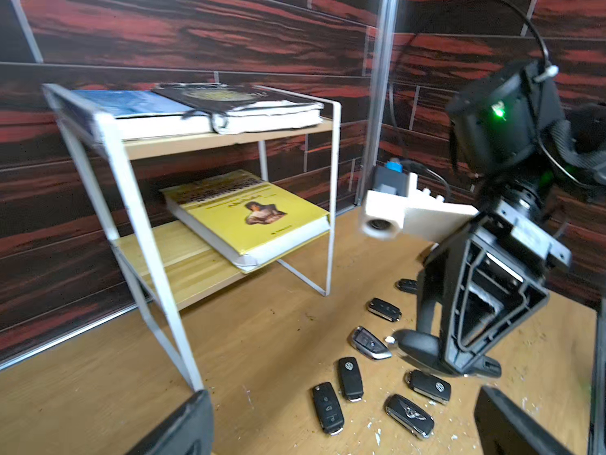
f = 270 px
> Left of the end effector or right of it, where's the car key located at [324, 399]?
left
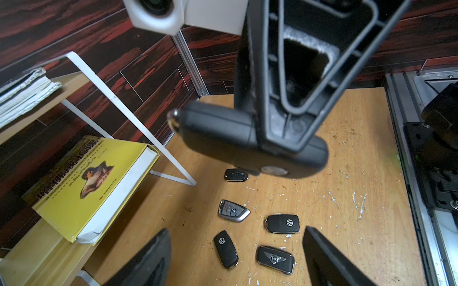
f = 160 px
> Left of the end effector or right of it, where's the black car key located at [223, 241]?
left
